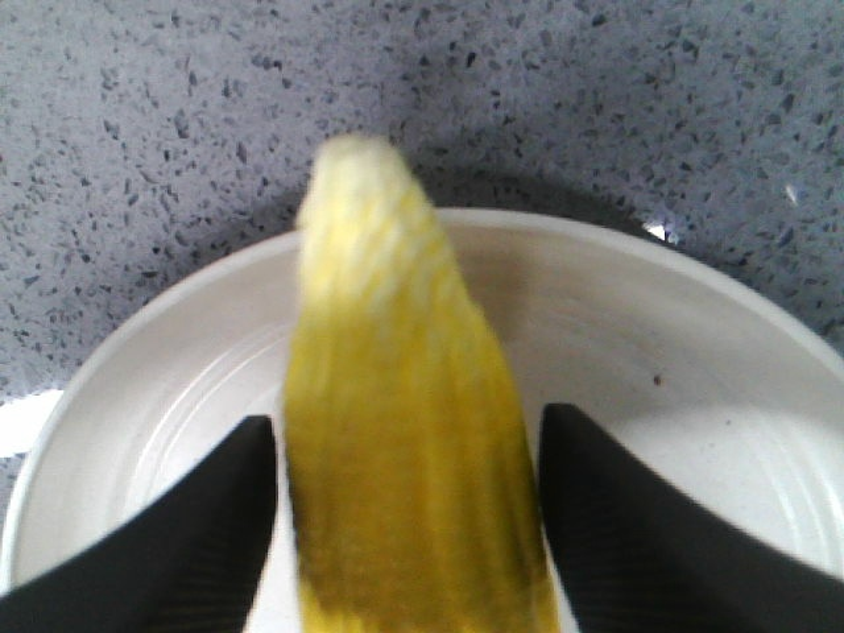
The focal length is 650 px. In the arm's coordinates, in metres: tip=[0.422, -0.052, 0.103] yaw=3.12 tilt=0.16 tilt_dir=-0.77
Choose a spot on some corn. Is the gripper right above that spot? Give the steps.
Corn: at (412, 474)
Where the gripper would land: (408, 453)
Offset right in the picture ≈ 0.002 m
Offset up in the picture ≈ 0.006 m (as if seen from straight overhead; perspective puts the point's pixel below the landing spot)
Picture right, in the arm's axes = (cos(yaw), sin(yaw)) = (cos(3.12), sin(3.12)) = (-1.000, 0.022)
Picture up, in the arm's axes = (-sin(yaw), cos(yaw)) = (-0.022, -1.000)
Move = offset right · picture right + offset up · picture up = 0.002 · (-1.000, 0.022) + 0.006 · (-0.022, -1.000) = (-0.002, -0.006) m
New position = tip + move = (0.422, -0.052) + (-0.002, -0.006) = (0.420, -0.058) m
Distance to move = √((-0.002)² + (-0.006)²) = 0.006 m
Lined up (within 0.02 m)? 0.006 < 0.02, so yes
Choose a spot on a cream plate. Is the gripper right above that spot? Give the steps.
Cream plate: at (616, 326)
Where the gripper would land: (408, 453)
Offset right in the picture ≈ 0.041 m
Offset up in the picture ≈ 0.019 m
Picture right, in the arm's axes = (cos(yaw), sin(yaw)) = (cos(3.12), sin(3.12)) = (-1.000, 0.022)
Picture up, in the arm's axes = (-sin(yaw), cos(yaw)) = (-0.022, -1.000)
Move = offset right · picture right + offset up · picture up = 0.041 · (-1.000, 0.022) + 0.019 · (-0.022, -1.000) = (-0.041, -0.018) m
New position = tip + move = (0.422, -0.052) + (-0.041, -0.018) = (0.381, -0.070) m
Distance to move = √((-0.041)² + (-0.018)²) = 0.045 m
Lined up (within 0.02 m)? 0.045 ≥ 0.02, so no
